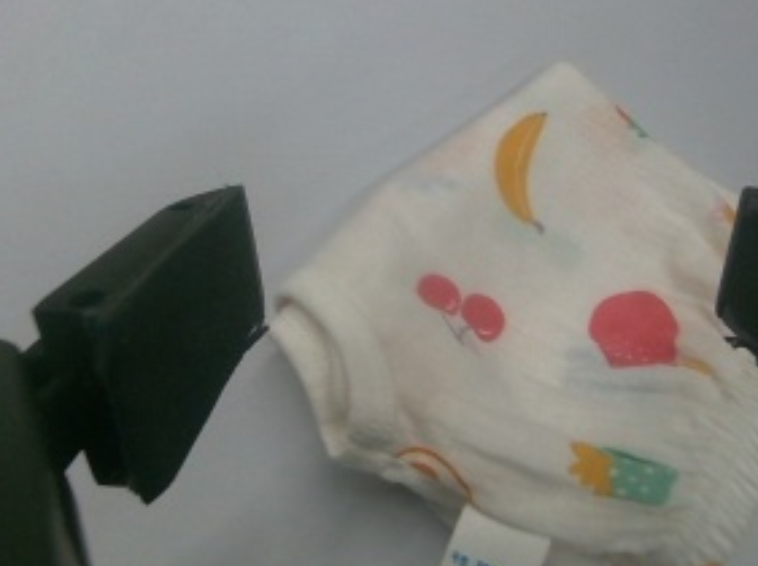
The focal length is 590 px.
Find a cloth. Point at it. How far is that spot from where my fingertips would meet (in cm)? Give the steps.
Where the fingertips would meet: at (476, 249), depth ≈ 10.8 cm
Cloth: at (500, 332), depth ≈ 17.6 cm
Forward = object depth − fingertip depth = 17.6 − 10.8 = 6.8 cm
Right of the fingertips ≈ 1.0 cm
Down from the fingertips ≈ 2.2 cm
Straight-line distance = √(forward² + right² + down²) = √(6.8² + 1.0² + 2.2²) = 7.2 cm
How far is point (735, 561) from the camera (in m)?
0.167
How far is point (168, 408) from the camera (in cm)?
7.7
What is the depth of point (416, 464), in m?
0.133
